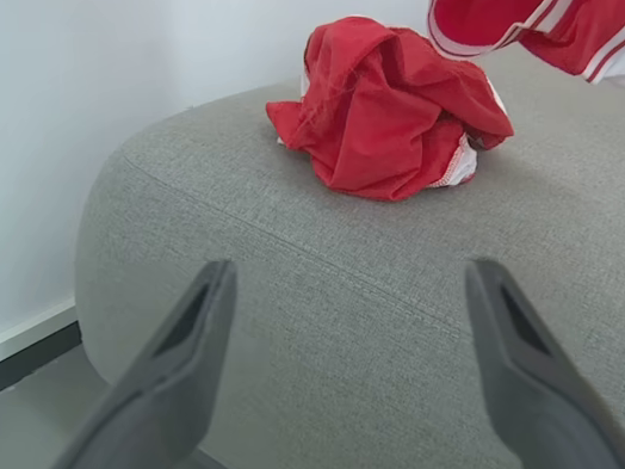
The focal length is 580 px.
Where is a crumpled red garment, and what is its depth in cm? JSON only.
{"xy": [389, 108], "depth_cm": 40.4}
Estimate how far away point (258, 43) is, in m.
0.779
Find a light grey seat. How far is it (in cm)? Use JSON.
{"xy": [419, 315], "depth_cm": 37.8}
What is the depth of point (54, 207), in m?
0.611
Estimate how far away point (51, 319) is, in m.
0.653
